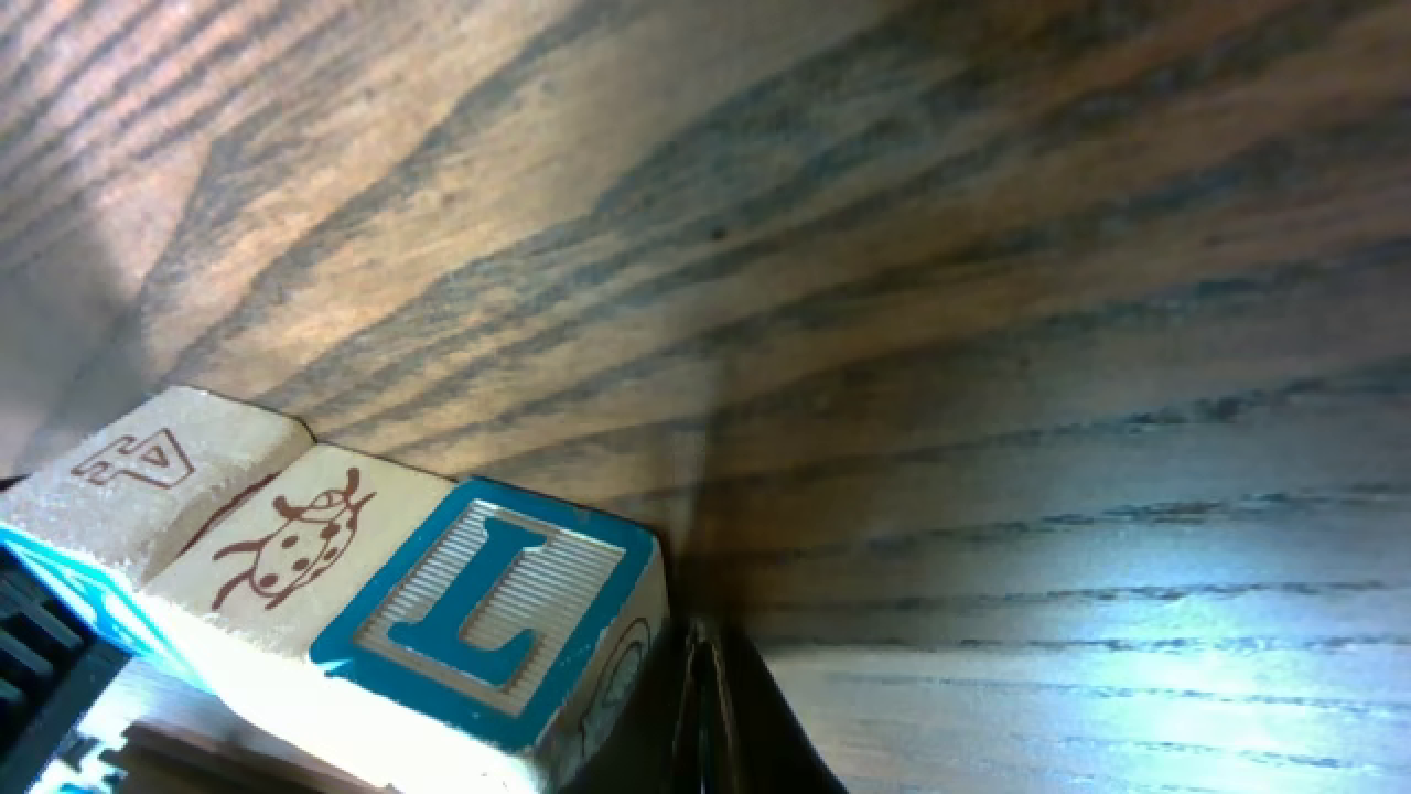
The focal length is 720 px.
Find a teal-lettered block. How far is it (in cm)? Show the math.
Position in the image: (497, 629)
Edge pixels: (441, 723), (562, 503)
Span in the image = sqrt((562 - 441)^2 + (723 - 503)^2) = 251 px
True span: about 2.8 cm
Distance = focal length * true span / span in the image = 720 * 2.8 / 251 = 8.0 cm
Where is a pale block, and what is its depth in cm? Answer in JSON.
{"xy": [120, 503], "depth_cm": 9.6}
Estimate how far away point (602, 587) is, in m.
0.082
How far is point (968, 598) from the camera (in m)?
0.073
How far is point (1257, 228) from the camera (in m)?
0.044
